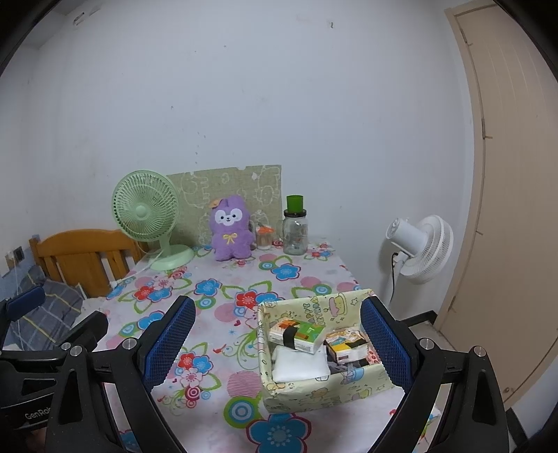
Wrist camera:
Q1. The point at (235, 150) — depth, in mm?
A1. 695 millimetres

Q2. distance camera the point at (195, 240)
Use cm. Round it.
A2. 80 centimetres

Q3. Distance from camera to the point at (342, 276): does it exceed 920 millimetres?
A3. no

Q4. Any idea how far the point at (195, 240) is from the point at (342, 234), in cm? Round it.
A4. 59 centimetres

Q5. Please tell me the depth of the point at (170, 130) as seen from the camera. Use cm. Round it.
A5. 64 centimetres

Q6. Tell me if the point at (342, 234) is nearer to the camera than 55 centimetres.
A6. no

